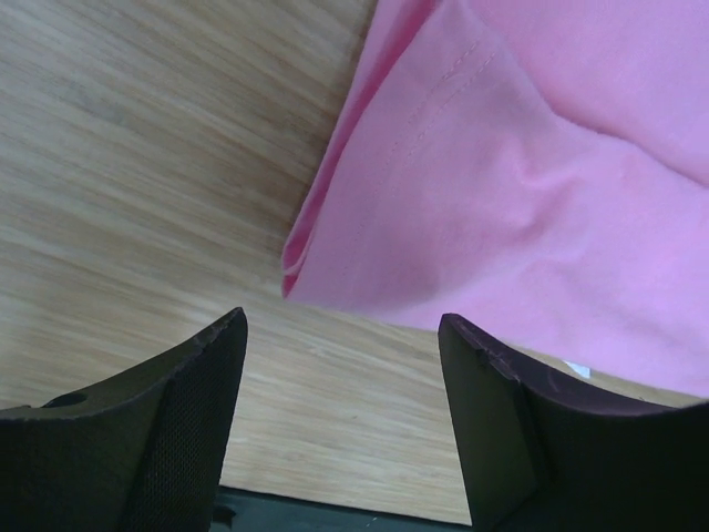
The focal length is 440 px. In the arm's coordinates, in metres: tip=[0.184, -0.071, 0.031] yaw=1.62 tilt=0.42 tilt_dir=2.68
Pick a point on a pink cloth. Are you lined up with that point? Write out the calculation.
Pink cloth: pixel (513, 177)
Where the gripper would land: (333, 286)
Gap right in the image ≈ 0.068 m
Gap up in the image ≈ 0.041 m
Image right, in the arm's axes = (cos(yaw), sin(yaw)) = (cos(1.62), sin(1.62)) = (-0.049, 0.999)
Image up, in the arm's axes = (-sin(yaw), cos(yaw)) = (-0.999, -0.049)
Move = gap right · image right + gap up · image up = 0.068 · (-0.049, 0.999) + 0.041 · (-0.999, -0.049) = (-0.044, 0.066) m
Goal = tip + move = (0.184, -0.071) + (-0.044, 0.066) = (0.140, -0.005) m
Distance to move = √((-0.044)² + 0.066²) = 0.079 m
Lined up (within 0.02 m)? 0.079 ≥ 0.02, so no
